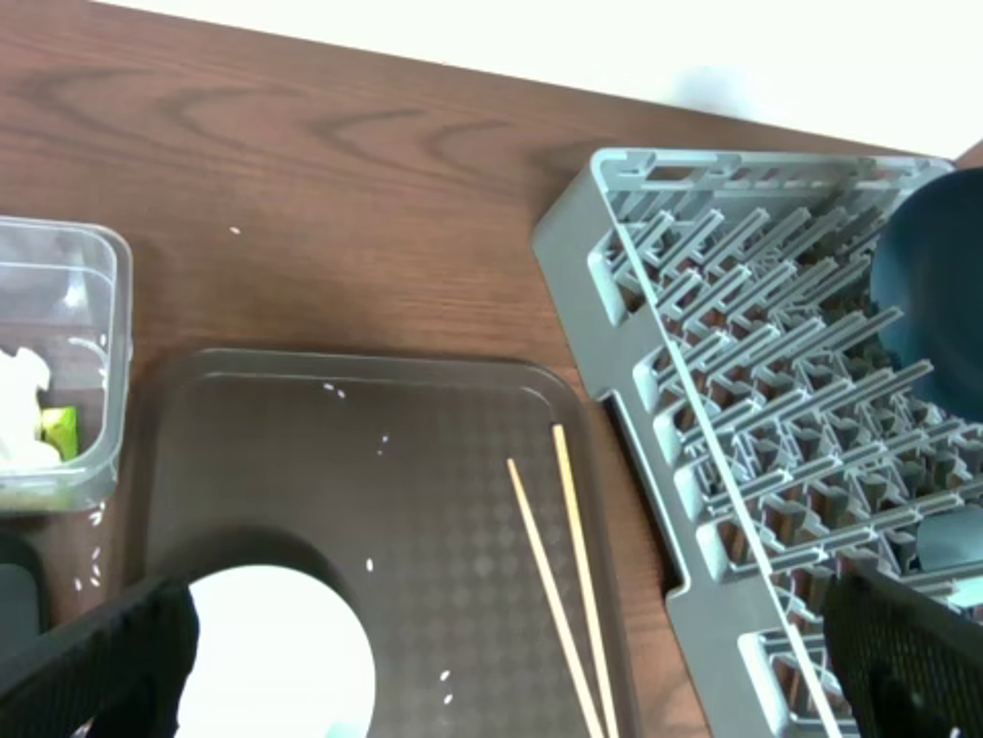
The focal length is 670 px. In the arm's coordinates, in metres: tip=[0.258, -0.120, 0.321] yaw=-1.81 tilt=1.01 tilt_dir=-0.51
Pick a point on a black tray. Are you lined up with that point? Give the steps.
Black tray: pixel (273, 482)
Where the gripper would land if it went straight down: (275, 691)
Gap right in the image ≈ -0.020 m
Gap up in the image ≈ 0.115 m
Image right, in the arm's axes = (cos(yaw), sin(yaw)) = (cos(-1.81), sin(-1.81)) = (-0.237, -0.972)
Image up, in the arm's axes = (-sin(yaw), cos(yaw)) = (0.972, -0.237)
Move = gap right · image right + gap up · image up = -0.020 · (-0.237, -0.972) + 0.115 · (0.972, -0.237) = (0.117, -0.008) m
New position = tip + move = (0.258, -0.120) + (0.117, -0.008) = (0.375, -0.128) m
Length of the move = √(0.117² + (-0.008)²) = 0.117 m
Lined up (within 0.02 m)? 0.117 ≥ 0.02, so no
